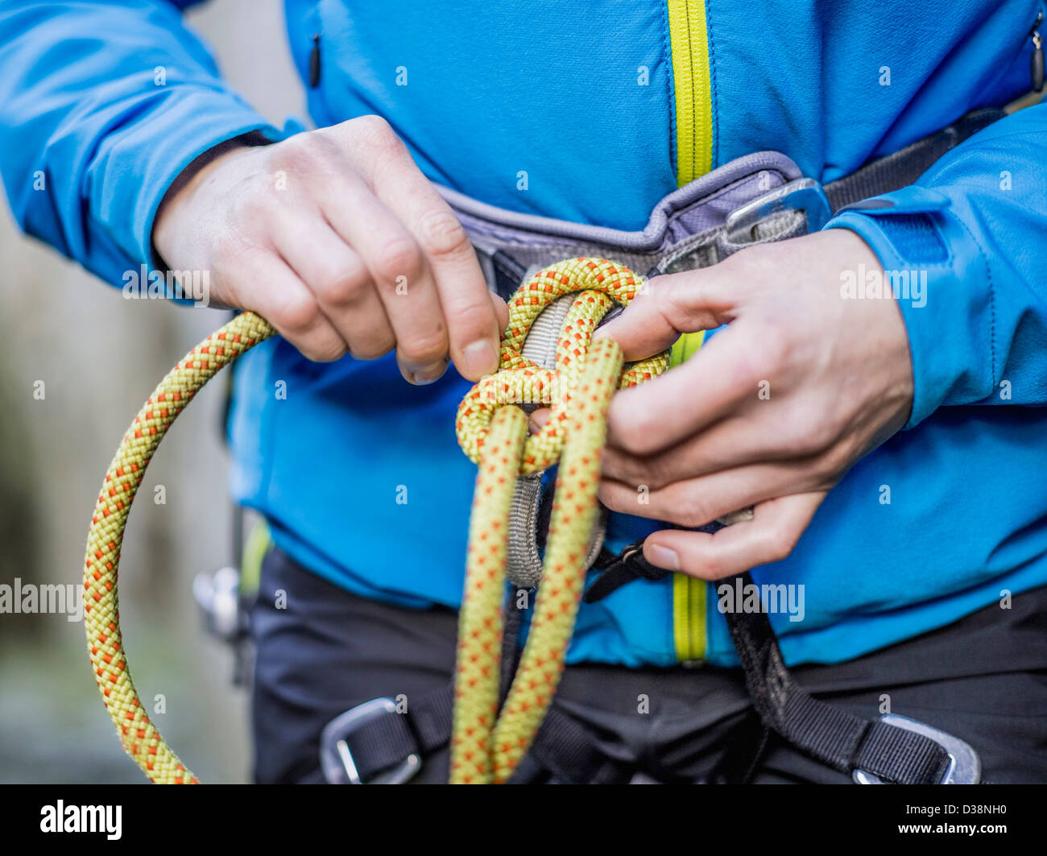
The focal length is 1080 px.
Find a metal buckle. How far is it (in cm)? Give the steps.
Position in the image: (943, 739)
Endpoints: (854, 771), (980, 762)
Apparent span = sqrt((980 - 854)^2 + (771 - 762)^2) = 126 px
True span ≈ 4.7 cm
Distance = focal length * true span / apparent span = 1080 * 4.7 / 126 = 40.3 cm
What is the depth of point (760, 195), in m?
0.401
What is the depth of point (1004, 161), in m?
0.376
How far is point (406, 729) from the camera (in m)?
0.450
